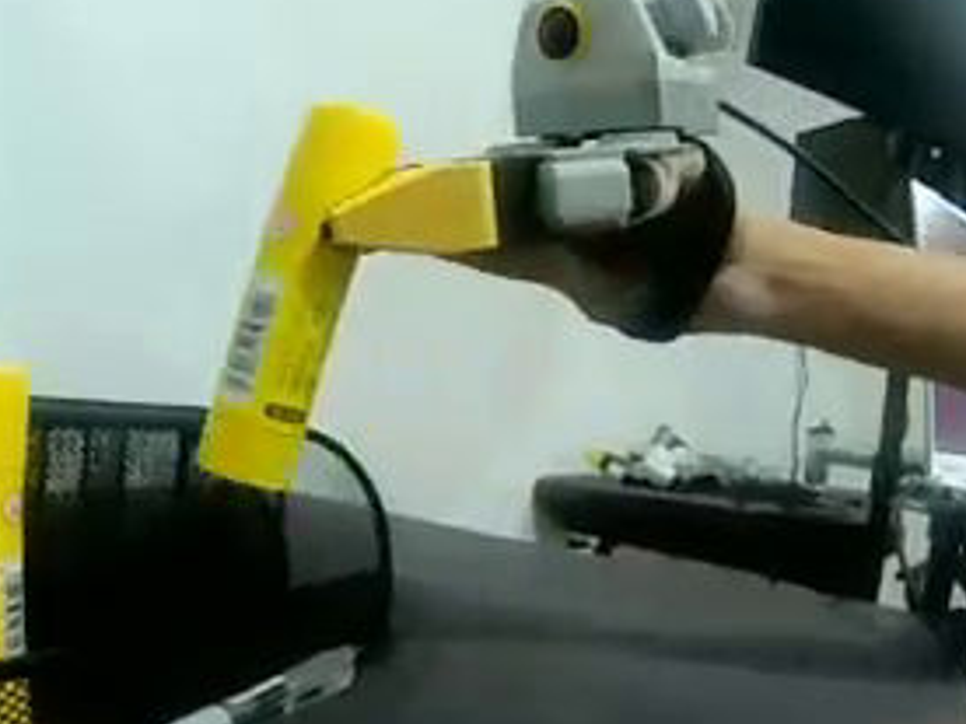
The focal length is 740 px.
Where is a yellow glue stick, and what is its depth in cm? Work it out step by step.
Position in the image: (351, 145)
Edge pixels: (249, 278), (342, 309)
Apparent size = sqrt((342 - 249)^2 + (309 - 278)^2) = 98 px
Actual size ≈ 2.8 cm
Depth = focal length * actual size / apparent size = 740 * 2.8 / 98 = 21.1 cm
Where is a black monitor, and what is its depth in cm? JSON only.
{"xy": [936, 1], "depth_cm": 50.6}
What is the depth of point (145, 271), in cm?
64.5
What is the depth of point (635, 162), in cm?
24.2
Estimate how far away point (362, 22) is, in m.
0.835
